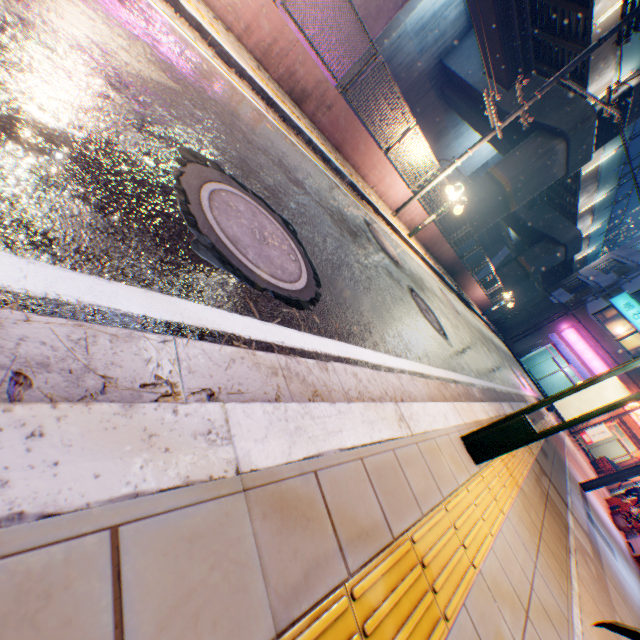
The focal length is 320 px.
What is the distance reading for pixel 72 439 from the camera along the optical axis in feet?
2.23

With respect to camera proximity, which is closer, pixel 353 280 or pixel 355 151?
pixel 353 280

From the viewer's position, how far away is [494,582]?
1.71 m

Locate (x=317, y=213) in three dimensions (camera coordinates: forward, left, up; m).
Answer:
(4.40, 0.03, 1.47)

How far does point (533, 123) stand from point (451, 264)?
7.74m

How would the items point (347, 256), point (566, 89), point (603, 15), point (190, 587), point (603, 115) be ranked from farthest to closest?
point (566, 89)
point (603, 15)
point (603, 115)
point (347, 256)
point (190, 587)

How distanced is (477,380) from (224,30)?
8.66m

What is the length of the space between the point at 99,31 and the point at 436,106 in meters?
25.6

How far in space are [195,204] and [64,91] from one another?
0.82 metres

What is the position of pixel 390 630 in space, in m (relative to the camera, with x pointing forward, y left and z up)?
(1.01, -0.22, -0.98)

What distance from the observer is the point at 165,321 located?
1328 millimetres

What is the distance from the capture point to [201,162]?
250 cm

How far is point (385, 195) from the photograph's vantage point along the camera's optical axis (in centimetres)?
1198

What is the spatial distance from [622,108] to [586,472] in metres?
16.5

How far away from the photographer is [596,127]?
15516mm

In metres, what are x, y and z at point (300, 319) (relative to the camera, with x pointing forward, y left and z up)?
(2.24, 0.14, 0.00)

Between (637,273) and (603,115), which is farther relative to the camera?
(637,273)

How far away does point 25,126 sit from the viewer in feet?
4.47

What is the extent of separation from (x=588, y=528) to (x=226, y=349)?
6.60 m

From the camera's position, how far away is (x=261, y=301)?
1.99 metres

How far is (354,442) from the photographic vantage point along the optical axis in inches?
58.0

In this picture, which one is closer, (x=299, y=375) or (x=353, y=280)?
(x=299, y=375)

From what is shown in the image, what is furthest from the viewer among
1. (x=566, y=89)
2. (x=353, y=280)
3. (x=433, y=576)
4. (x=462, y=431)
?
(x=566, y=89)
